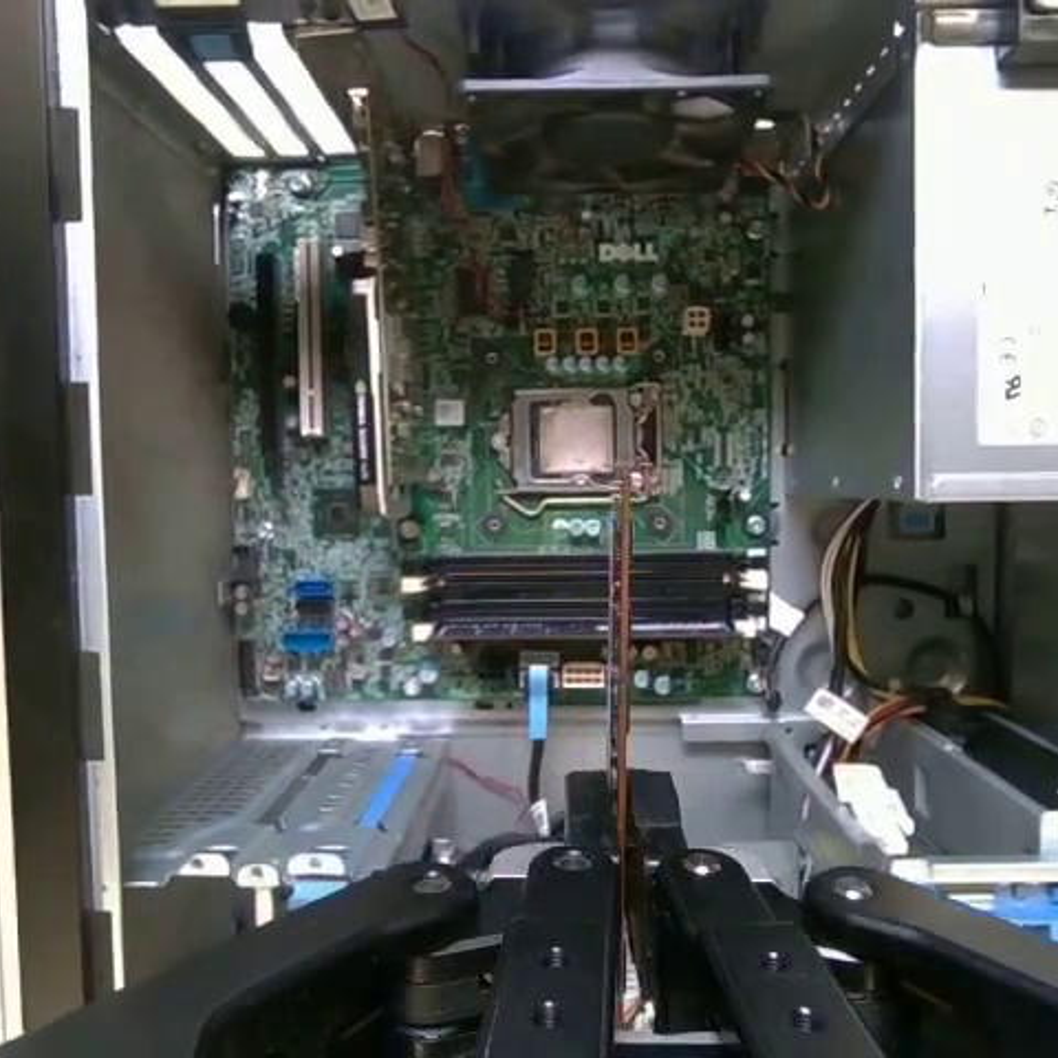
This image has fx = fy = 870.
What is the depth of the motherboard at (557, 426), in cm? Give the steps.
Physical size ≈ 24.4 cm
Edge pixels: (232, 426), (770, 426)
Size in the image = 770 − 232 = 538 px
Distance from the camera = focal length × physical size ÷ size in the image = 870 × 24.4 ÷ 538 = 39.5 cm
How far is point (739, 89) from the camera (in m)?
0.249
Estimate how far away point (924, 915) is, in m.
0.100
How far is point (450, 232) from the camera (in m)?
0.390
